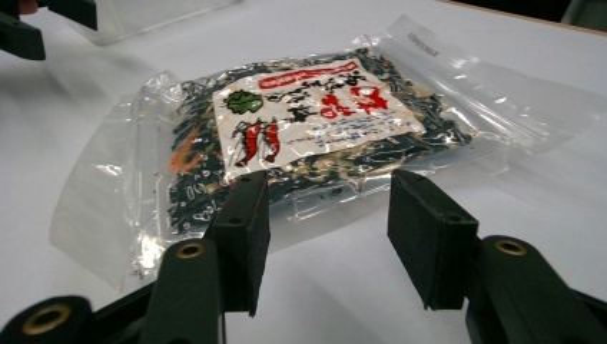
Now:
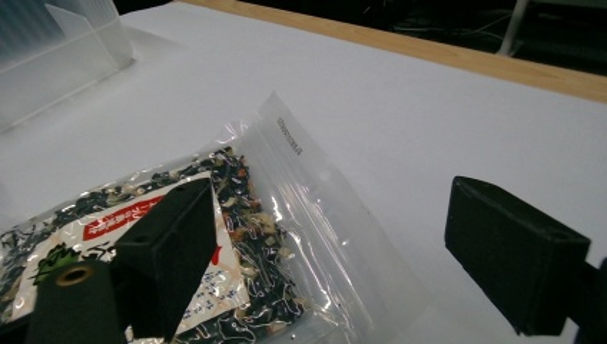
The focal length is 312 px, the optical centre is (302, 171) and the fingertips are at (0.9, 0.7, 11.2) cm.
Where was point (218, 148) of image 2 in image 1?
[358, 47]
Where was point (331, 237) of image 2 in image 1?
[482, 100]
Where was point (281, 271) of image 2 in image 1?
[446, 116]
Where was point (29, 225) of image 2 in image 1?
[202, 80]
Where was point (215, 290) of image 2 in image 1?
[393, 121]
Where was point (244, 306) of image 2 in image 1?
[420, 132]
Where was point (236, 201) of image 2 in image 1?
[391, 76]
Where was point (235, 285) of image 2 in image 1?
[410, 120]
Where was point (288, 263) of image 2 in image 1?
[448, 113]
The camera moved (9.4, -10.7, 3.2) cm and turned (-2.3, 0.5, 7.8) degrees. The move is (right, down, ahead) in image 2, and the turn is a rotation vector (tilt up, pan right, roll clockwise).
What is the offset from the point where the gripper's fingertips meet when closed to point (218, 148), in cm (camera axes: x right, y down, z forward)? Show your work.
Same point in image 1: (358, 47)
Lens distortion: small
With the camera's turn undone = (358, 47) rotated by (2.3, -0.5, -7.8) degrees = (338, 26)
Shift in y = 26 - 148 = -122 px
Pixels from centre = 26 - 171 = -145 px
Depth = (focal length * move down - pixels from centre * move ahead) / shift = (312 * (-10.7) - (-145) * 3.2) / (-122) = (-3338.4 - (-464)) / (-122) = -2874.4 / (-122) = 23.6 cm
Right of the camera = (x - centre x) * depth / focal length = (218 - 302) * 23.6 / 312 = -6.4 cm
Down from the camera = (y - centre y) * depth / focal length = (148 - 171) * 23.6 / 312 = -1.7 cm
From the fingertips = (right, down, depth) - fingertips = (-6.4, -1.7, 23.6) - (0.9, 0.7, 11.2) = (-7.3, -2.4, 12.4) cm
Between the fingers? no
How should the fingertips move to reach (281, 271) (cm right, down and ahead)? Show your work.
Same point in image 1: (446, 116)
Lens distortion: small
With the camera's turn undone = (446, 116) rotated by (2.3, -0.5, -7.8) degrees = (434, 84)
Shift in y = 84 - 271 = -187 px
Pixels from centre = 84 - 171 = -87 px
Depth = (focal length * move down - pixels from centre * move ahead) / shift = (312 * (-10.7) - (-87) * 3.2) / (-187) = (-3338.4 - (-278.4)) / (-187) = -3060 / (-187) = 16.4 cm
Right of the camera = (x - centre x) * depth / focal length = (281 - 302) * 16.4 / 312 = -1.1 cm
Down from the camera = (y - centre y) * depth / focal length = (271 - 171) * 16.4 / 312 = 5.3 cm
From the fingertips = (right, down, depth) - fingertips = (-1.1, 5.3, 16.4) - (0.9, 0.7, 11.2) = (-2.0, 4.6, 5.2) cm
Between the fingers? no
